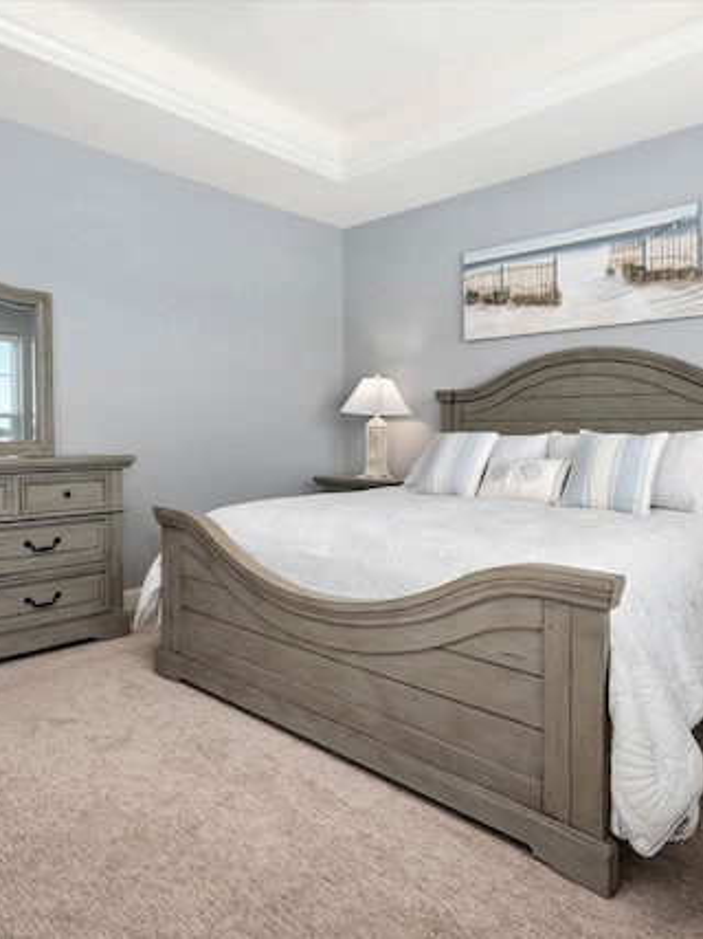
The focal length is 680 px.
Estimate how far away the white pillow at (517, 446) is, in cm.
337.3
